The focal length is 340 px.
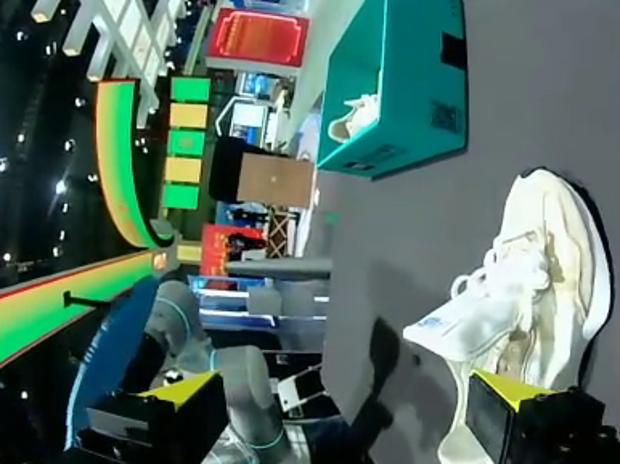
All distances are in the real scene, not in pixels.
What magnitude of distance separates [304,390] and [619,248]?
223.4cm

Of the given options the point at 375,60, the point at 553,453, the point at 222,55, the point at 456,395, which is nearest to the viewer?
the point at 553,453

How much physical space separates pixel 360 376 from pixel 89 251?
301.56 inches

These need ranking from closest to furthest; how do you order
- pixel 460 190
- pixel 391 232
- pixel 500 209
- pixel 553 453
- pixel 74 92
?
pixel 553 453, pixel 500 209, pixel 460 190, pixel 391 232, pixel 74 92

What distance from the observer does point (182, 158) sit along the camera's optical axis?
277.78 inches

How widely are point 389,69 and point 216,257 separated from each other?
20.545 ft

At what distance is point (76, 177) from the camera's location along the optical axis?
5.875 metres

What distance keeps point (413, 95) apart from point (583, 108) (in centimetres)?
22.8

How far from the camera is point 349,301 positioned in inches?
33.95

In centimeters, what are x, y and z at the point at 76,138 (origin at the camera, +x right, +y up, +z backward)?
(-487.4, 198.4, -566.2)

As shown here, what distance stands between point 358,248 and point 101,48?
7.440 m

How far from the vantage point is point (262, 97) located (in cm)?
707.8

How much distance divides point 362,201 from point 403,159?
281mm

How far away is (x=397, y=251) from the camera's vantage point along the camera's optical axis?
0.627 meters

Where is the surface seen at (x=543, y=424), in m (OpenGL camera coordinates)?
(0.052, -0.043, -0.054)

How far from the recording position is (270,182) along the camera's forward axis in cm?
498.9

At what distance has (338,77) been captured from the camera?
766 mm

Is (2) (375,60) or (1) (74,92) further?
(1) (74,92)

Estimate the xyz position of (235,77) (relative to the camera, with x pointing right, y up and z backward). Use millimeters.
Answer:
(-1746, 3488, -7056)

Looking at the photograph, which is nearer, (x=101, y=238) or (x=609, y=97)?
(x=609, y=97)

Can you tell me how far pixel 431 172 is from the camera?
529 mm

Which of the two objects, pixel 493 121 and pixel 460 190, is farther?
pixel 460 190

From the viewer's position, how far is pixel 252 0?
6191 millimetres
